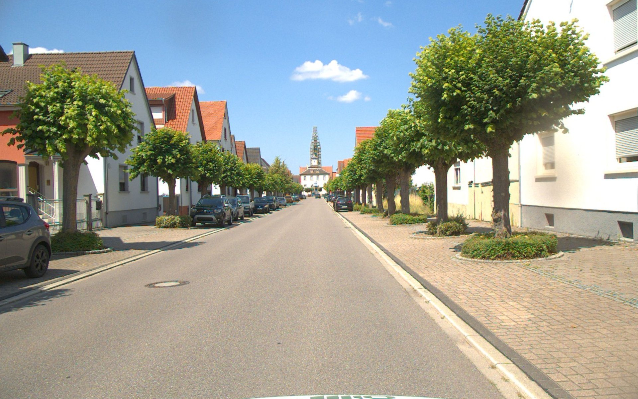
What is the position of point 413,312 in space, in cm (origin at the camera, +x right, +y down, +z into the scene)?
(119, 146, 712)

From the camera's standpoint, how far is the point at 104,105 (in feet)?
50.8

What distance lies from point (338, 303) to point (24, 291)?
548cm

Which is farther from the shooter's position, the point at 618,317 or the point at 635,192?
the point at 635,192

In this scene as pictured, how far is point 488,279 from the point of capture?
30.0 ft

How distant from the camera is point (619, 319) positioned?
20.0 feet

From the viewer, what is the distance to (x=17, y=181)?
26909 mm

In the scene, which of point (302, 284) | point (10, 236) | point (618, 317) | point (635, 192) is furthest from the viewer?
point (635, 192)

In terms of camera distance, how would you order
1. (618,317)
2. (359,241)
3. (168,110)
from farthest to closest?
1. (168,110)
2. (359,241)
3. (618,317)

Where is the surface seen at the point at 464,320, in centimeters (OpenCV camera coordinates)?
(169, 143, 646)

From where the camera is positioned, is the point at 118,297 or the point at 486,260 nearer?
the point at 118,297

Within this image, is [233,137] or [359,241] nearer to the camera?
[359,241]

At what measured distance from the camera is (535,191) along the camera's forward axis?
61.1 ft

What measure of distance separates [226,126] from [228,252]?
49.0 m

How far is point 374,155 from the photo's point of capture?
25127 mm

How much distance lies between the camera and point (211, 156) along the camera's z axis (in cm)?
3272

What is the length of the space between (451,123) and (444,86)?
103 cm

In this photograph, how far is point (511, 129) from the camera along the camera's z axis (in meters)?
11.3

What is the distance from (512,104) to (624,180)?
4.87 meters

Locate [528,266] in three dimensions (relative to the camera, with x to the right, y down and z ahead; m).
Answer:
(3.93, 1.28, 10.31)

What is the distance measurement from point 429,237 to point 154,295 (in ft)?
36.6

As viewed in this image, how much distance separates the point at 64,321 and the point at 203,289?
7.41ft

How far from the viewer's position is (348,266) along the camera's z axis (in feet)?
38.2
